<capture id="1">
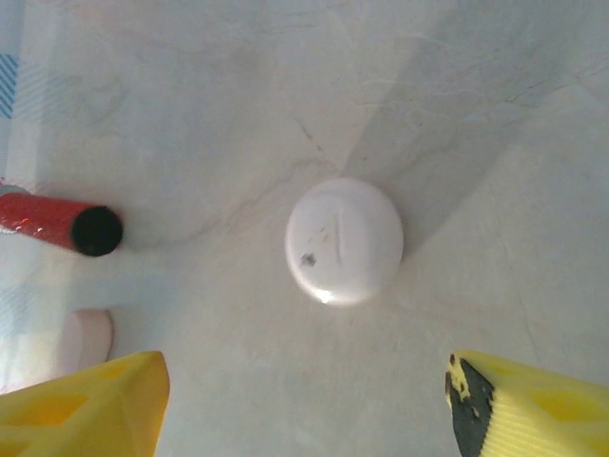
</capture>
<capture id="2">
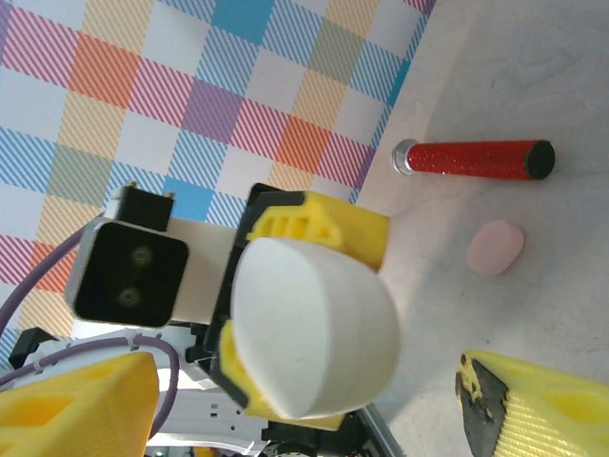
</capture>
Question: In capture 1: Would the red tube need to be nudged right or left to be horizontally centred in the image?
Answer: Right.

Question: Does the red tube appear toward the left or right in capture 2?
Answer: Right.

